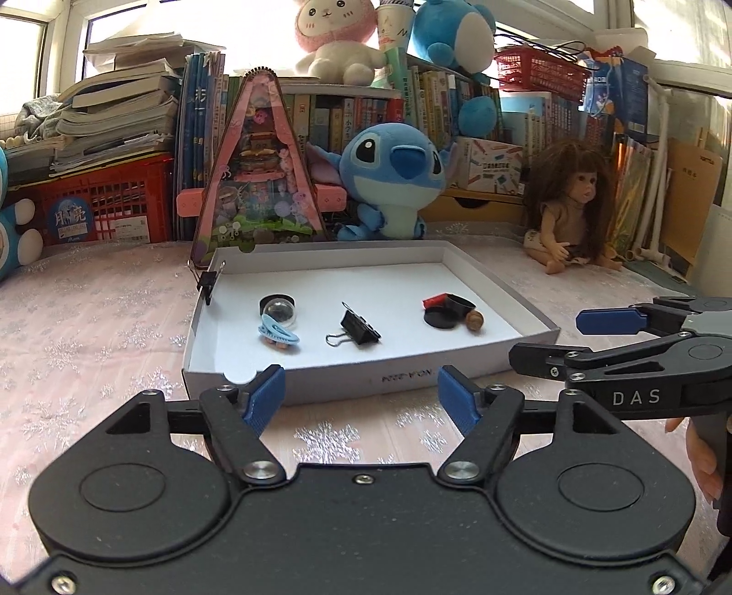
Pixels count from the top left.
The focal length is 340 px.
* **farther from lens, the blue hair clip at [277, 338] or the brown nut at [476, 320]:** brown nut
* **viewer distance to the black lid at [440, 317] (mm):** 323
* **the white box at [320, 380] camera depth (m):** 0.210
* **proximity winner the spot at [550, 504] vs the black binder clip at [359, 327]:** spot at [550, 504]
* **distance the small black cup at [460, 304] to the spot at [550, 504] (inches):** 11.7
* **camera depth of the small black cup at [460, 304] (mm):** 334
